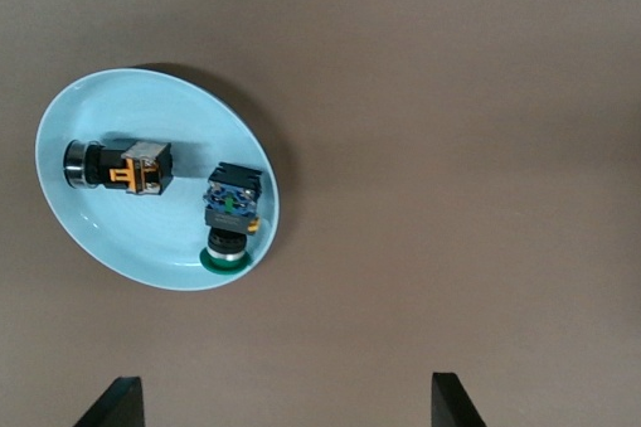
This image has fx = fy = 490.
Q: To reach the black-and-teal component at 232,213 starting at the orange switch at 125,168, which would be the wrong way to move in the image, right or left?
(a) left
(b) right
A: a
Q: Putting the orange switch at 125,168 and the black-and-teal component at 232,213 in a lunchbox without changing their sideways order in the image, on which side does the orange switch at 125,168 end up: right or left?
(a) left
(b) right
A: a
